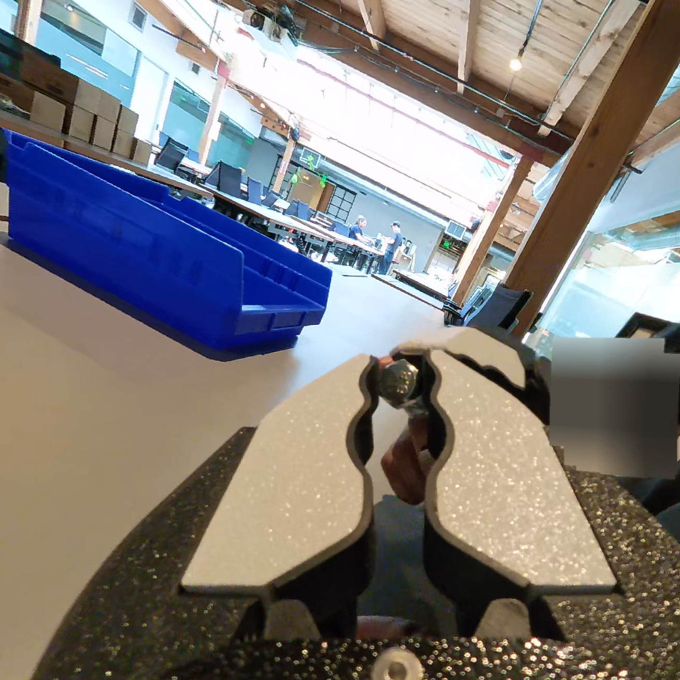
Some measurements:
1. From the viewpoint of this shot, is the spot at column 676, row 248 under 550 centimetres away?
A) No
B) Yes
B) Yes
2. At what distance from the camera does the spot at column 163, row 463 appear?
A) 25 centimetres
B) 71 centimetres
C) 42 centimetres
D) 121 centimetres
A) 25 centimetres
3. How far away from the viewer does the spot at column 413, row 355 sit?
A) 8 centimetres
B) 15 centimetres
B) 15 centimetres
4. Okay, the spot at column 289, row 336 versus the spot at column 332, row 455: which one's closer to the camera?
A) the spot at column 289, row 336
B) the spot at column 332, row 455
B) the spot at column 332, row 455
5. what is distance of the spot at column 538, row 217 to the camera
A) 162 centimetres
B) 111 centimetres
C) 76 centimetres
D) 52 centimetres
A) 162 centimetres
6. Please tell me the depth of the spot at column 565, row 659 as seen from the camera.
A) 8 centimetres
B) 2 centimetres
C) 4 centimetres
D) 1 centimetre
C) 4 centimetres
7. The spot at column 289, row 336 is how far from the spot at column 163, row 463?
A) 18 centimetres
B) 33 centimetres
B) 33 centimetres
